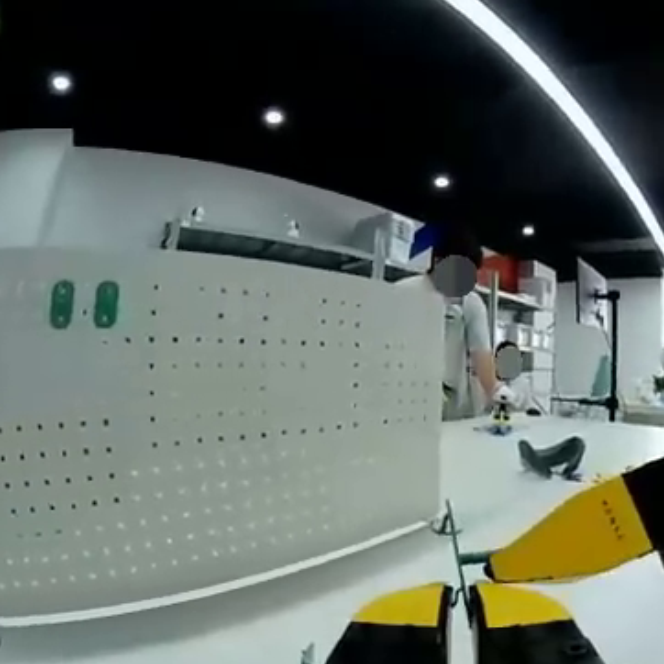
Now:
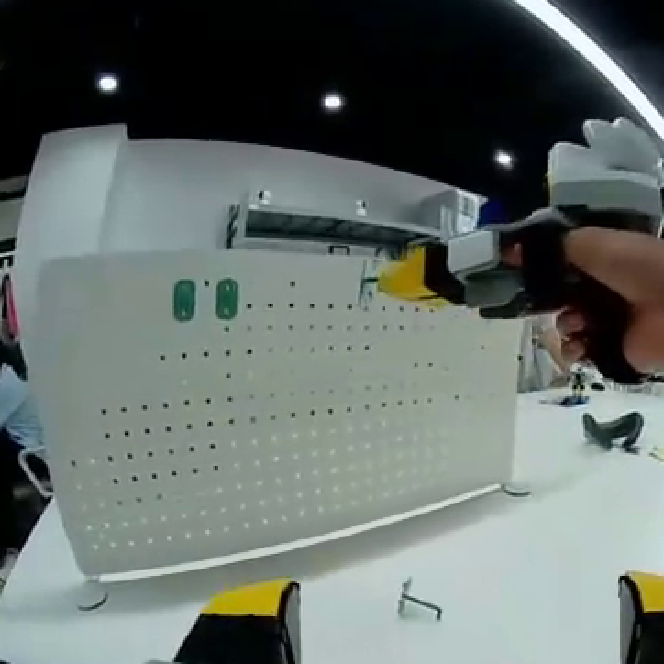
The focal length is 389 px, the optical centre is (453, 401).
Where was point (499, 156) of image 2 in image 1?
[437, 179]
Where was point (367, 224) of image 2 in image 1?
[299, 246]
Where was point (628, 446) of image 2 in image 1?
[569, 473]
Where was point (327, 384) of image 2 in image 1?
[234, 407]
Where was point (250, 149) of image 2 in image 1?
[191, 164]
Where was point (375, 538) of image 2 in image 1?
[295, 581]
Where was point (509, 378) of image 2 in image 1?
[434, 403]
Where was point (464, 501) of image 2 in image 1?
[394, 537]
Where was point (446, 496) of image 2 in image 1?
[373, 532]
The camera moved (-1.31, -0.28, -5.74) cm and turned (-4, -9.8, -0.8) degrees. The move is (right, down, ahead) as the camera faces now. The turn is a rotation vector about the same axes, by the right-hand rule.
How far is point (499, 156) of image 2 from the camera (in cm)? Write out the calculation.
In image 1: (437, 179)
Lens distortion: too large to triangulate
Depth by eye ≈ 330.5 cm
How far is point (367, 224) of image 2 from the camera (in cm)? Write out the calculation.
In image 1: (299, 246)
Lens distortion: too large to triangulate
Depth by eye ≈ 245.8 cm
